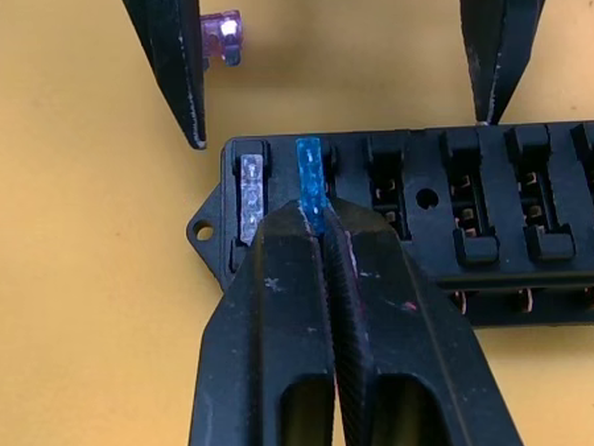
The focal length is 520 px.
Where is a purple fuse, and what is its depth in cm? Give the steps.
Pixel: (222, 27)
Edges: (221, 13), (221, 57)
Apparent span = 57 - 13 = 44 px
Actual span ~ 1.3 cm
Distance from the camera = focal length * actual span / apparent span = 520 * 1.3 / 44 = 15.4 cm
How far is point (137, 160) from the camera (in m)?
0.14
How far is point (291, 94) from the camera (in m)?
0.15
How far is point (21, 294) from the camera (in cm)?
13.2
